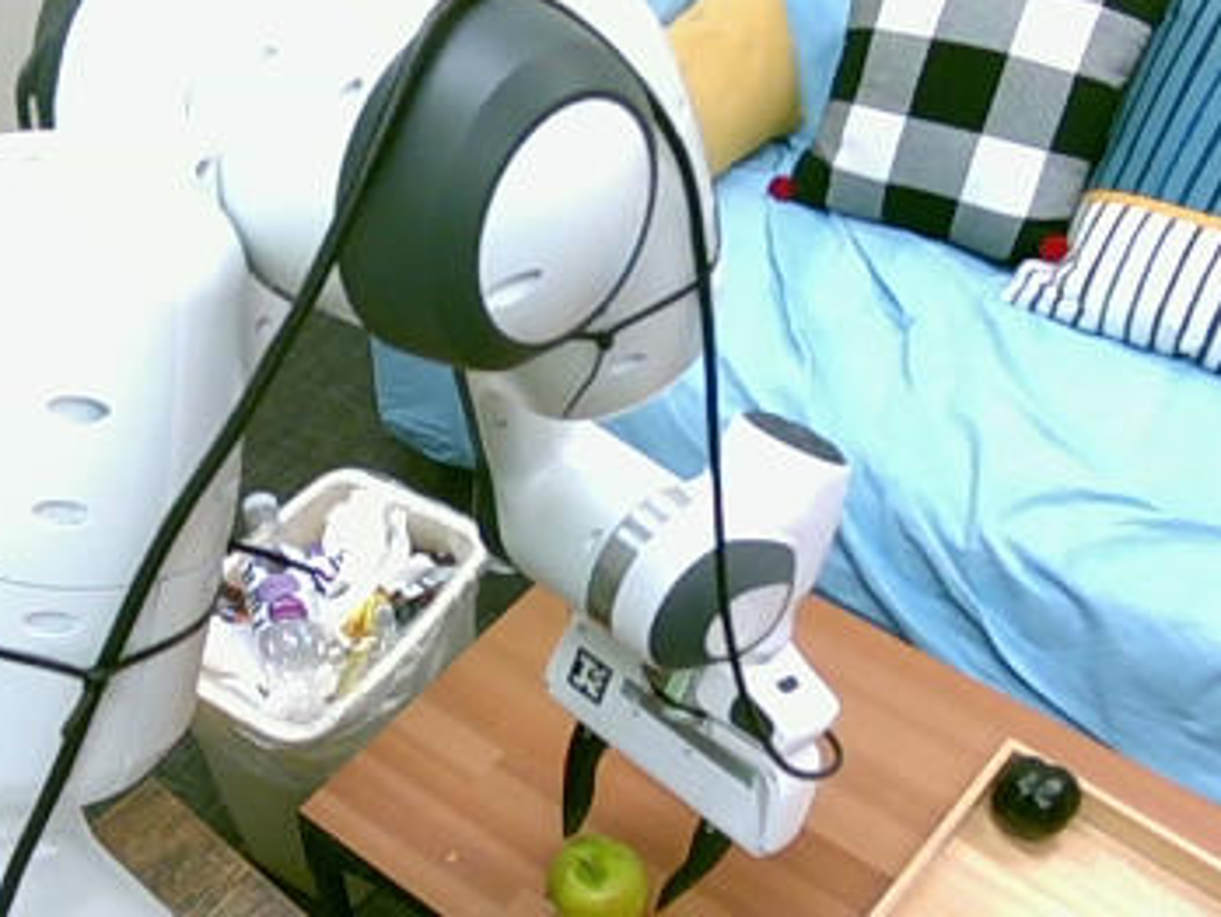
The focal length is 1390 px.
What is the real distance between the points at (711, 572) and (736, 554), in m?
0.018
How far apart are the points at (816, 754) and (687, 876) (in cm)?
13.1
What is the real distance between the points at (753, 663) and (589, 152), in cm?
51.0
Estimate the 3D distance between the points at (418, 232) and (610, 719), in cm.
59.6
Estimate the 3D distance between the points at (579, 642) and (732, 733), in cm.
13.6
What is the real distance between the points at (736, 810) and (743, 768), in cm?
2.9
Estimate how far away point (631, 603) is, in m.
0.752
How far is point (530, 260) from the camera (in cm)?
39.0
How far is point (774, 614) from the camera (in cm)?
79.4
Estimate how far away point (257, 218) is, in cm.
42.6
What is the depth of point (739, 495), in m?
0.768
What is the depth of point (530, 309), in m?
0.406
